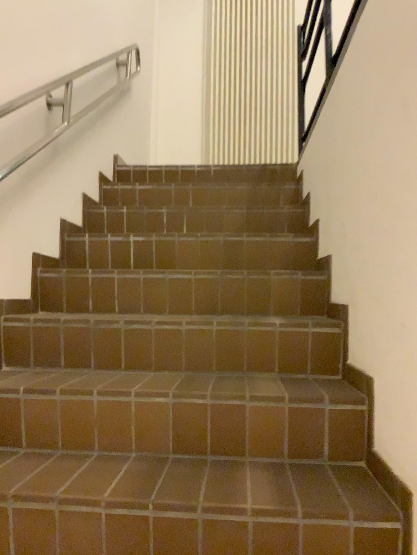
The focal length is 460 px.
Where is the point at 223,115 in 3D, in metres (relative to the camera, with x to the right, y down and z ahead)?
(0.14, -1.40, 4.14)

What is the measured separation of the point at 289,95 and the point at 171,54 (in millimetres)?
1159

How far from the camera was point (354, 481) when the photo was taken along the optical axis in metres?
1.12

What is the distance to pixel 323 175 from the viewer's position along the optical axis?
6.84 feet

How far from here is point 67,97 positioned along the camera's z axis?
2.10 metres

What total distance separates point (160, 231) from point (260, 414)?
3.69ft

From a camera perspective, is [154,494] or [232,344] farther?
[232,344]

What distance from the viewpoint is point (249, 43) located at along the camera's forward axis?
4.11 m

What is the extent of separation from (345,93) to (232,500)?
1.40 metres

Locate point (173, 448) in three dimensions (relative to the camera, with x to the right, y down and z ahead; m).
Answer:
(-0.09, 0.49, 1.28)

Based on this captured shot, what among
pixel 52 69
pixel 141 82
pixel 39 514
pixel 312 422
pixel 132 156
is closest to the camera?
pixel 39 514

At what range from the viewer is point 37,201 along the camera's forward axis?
1.83m

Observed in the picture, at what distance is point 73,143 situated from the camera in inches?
87.3

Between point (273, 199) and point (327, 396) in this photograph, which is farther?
point (273, 199)

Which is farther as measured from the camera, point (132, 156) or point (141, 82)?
point (141, 82)

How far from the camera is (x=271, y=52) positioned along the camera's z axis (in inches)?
159

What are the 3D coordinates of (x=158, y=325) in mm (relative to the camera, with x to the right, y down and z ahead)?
(-165, 181, 1564)

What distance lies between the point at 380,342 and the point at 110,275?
110 centimetres

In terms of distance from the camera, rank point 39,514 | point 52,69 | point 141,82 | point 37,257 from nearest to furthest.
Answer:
point 39,514 < point 37,257 < point 52,69 < point 141,82

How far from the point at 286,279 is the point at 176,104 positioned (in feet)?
9.69

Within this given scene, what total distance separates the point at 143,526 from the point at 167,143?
11.9 ft

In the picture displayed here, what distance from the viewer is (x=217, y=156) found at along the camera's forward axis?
13.3ft

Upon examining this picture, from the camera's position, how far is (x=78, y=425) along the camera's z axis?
4.26 feet
